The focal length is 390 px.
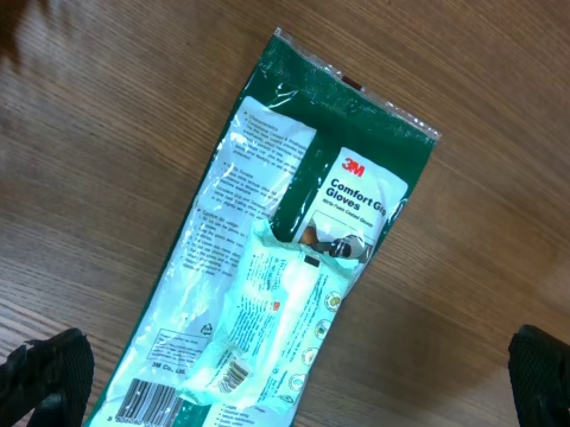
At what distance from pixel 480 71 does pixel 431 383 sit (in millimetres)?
256

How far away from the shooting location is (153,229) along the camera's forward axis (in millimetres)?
258

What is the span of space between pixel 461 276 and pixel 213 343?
0.20m

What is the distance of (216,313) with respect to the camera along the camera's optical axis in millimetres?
256

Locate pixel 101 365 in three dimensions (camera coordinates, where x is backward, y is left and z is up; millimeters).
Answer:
(-91, 42, -35)

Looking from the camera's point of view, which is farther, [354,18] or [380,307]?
[380,307]

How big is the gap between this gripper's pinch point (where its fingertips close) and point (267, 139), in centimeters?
17.4

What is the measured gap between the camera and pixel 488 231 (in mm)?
306

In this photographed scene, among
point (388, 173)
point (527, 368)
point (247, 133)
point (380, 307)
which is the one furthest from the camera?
point (380, 307)

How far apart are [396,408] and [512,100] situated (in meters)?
0.27

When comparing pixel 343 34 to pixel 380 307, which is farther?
pixel 380 307

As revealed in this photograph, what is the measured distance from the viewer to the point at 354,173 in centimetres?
26.1

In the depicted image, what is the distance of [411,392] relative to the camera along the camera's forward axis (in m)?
0.31

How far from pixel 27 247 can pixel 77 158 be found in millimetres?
63

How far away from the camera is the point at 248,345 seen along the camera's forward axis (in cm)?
24.1

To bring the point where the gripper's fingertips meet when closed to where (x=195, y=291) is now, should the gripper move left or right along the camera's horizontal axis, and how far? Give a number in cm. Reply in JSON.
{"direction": "left", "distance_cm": 6.2}

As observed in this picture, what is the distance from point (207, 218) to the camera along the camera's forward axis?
0.25 meters

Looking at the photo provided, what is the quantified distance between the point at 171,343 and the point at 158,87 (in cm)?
16.3

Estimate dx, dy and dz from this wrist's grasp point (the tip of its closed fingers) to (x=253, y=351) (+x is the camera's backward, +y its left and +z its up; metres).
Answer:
(-0.146, 0.025, -0.052)

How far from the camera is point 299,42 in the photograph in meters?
0.26

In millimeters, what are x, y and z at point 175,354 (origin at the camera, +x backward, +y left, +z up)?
(-253, 70, -91)

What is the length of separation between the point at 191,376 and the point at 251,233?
3.77 inches

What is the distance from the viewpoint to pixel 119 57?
0.791 ft

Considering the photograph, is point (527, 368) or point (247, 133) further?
point (247, 133)

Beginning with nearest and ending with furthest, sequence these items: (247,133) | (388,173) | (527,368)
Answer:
(527,368) < (247,133) < (388,173)

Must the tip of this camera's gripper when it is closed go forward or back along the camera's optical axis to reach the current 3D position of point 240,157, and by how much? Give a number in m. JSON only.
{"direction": "forward", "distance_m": 0.151}

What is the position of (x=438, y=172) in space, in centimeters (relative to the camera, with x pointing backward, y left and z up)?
(-29.0, -11.9, 3.2)
